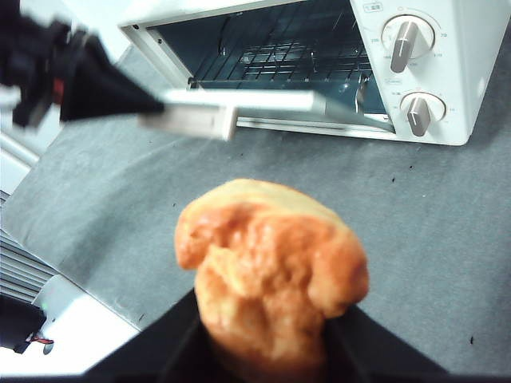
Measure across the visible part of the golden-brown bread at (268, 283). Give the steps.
Real size ≈ 4.2 cm
Edges: (199, 312), (361, 245)
Size in pixels = √((361 - 199)² + (312 - 245)²) = 175 px
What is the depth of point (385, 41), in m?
0.27
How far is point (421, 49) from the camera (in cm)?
26.0
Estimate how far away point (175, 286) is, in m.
0.44
